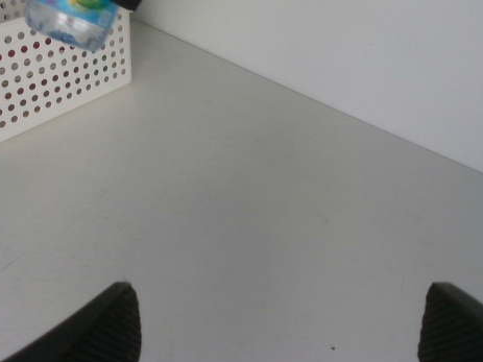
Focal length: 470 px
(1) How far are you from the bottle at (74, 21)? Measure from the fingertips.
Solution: Distance is 13.0 inches.
